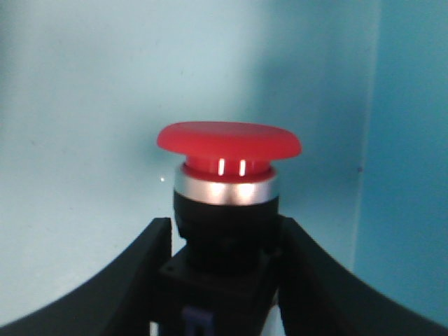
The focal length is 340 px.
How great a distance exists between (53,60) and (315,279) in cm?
18.6

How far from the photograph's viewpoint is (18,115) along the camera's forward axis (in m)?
0.19

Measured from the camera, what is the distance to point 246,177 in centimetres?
9.2

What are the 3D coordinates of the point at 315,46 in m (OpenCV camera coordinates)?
(0.057, -0.069, 0.211)

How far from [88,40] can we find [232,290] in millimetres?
172

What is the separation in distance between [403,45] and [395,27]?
0.056ft

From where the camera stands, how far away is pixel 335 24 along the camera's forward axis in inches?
8.39

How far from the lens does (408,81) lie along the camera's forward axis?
0.576ft

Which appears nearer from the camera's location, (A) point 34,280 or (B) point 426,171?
(B) point 426,171

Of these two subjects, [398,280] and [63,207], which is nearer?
[398,280]

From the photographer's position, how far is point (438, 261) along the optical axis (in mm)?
140

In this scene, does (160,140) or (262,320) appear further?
(160,140)

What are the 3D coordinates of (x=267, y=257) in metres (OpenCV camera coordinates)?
(0.014, 0.029, 0.102)

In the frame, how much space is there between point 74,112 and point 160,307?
0.459ft

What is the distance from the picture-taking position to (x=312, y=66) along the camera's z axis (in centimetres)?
21.0

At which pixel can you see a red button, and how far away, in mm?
[230,143], 87 mm

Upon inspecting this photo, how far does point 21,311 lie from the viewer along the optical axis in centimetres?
18.5

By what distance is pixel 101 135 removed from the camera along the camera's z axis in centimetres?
19.7
